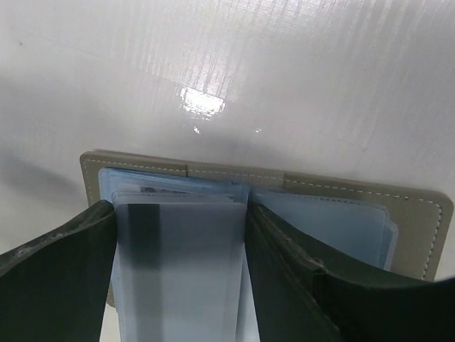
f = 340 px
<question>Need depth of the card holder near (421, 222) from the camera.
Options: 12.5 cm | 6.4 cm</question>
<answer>12.5 cm</answer>
